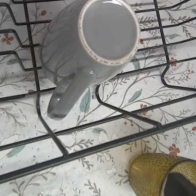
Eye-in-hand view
Point 20,56 — depth (cm)?
Answer: 24.7 cm
the depth at point 3,75 (cm)?
Answer: 24.1 cm
Depth of point 64,189 from the viewer (cm)?
Answer: 27.5 cm
From this vantage point, how far off is point 150,117 (cm)?
Answer: 32.0 cm
Depth reading at point 180,24 (cm)?
Answer: 33.0 cm
